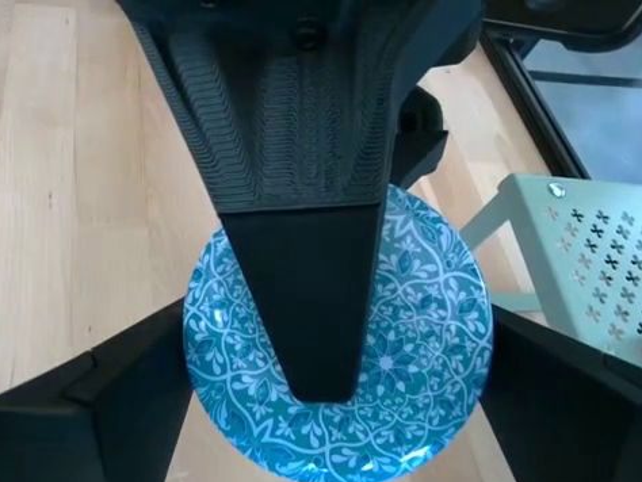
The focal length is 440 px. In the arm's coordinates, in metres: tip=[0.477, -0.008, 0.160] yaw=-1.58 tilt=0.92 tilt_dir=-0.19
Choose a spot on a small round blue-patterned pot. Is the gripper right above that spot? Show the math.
Small round blue-patterned pot: at (358, 442)
Going straight down, the gripper lands at: (337, 316)
Gap right in the image ~ -0.001 m
Gap up in the image ~ -0.030 m
Image right, in the arm's axes = (cos(yaw), sin(yaw)) = (cos(-1.58), sin(-1.58)) = (-0.009, -1.000)
Image up, in the arm's axes = (-sin(yaw), cos(yaw)) = (1.000, -0.009)
Move = gap right * image right + gap up * image up = -0.001 * (-0.009, -1.000) + (-0.030) * (1.000, -0.009) = (-0.030, 0.001) m
Target = tip + move = (0.477, -0.008) + (-0.030, 0.001) = (0.447, -0.007) m
Distance to move = sqrt((-0.030)**2 + 0.001**2) = 0.030 m
Lined up (within 0.02 m)? 0.030 >= 0.02, so no
